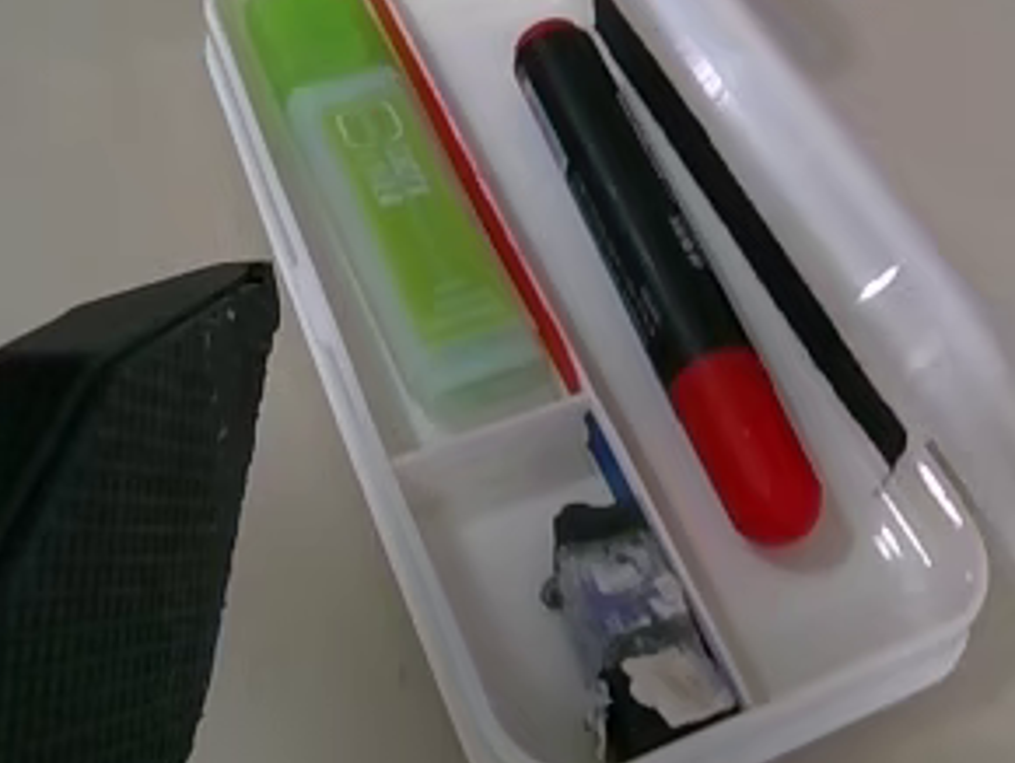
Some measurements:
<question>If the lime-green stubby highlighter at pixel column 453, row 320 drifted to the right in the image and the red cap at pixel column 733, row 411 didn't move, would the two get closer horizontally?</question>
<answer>Yes.</answer>
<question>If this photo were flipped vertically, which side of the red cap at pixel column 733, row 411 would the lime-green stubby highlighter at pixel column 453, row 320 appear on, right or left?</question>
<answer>Left.</answer>
